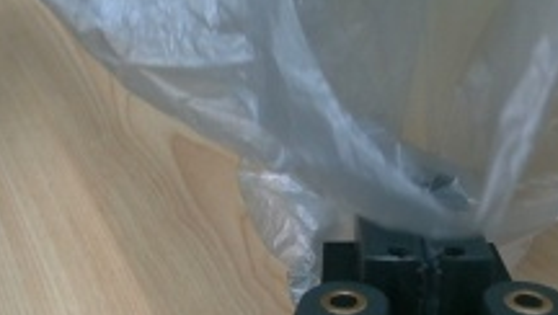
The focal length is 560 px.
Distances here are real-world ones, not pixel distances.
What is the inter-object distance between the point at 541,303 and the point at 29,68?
0.30 metres

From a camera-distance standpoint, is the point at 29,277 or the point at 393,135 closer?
the point at 393,135

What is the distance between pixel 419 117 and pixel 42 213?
0.19 m

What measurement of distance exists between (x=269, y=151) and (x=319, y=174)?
1.7 cm

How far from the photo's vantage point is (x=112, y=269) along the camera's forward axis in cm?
21.7

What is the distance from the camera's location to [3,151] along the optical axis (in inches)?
10.67

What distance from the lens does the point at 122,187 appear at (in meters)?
0.24

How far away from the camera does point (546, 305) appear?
0.217 ft

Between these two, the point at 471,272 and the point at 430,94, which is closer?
the point at 471,272

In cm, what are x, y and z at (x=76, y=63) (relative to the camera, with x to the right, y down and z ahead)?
(-10.2, -4.8, 30.4)

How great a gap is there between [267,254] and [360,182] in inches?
4.49

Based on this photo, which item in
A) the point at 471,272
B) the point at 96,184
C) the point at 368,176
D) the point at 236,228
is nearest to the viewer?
the point at 471,272

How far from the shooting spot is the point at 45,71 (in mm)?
304

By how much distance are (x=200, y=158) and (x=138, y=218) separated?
35mm

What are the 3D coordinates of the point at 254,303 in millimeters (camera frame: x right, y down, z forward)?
(-8, 51, 196)

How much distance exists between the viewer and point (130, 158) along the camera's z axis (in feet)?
0.83

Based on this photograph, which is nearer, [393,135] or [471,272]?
[471,272]

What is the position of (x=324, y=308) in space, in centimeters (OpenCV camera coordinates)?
(0.6, 1.9, 7.0)

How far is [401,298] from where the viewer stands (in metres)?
0.08

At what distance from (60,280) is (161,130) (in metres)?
0.08

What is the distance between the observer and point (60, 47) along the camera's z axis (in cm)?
31.5

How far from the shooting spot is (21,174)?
25.9 cm

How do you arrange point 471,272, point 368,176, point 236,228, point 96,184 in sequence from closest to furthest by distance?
point 471,272, point 368,176, point 236,228, point 96,184
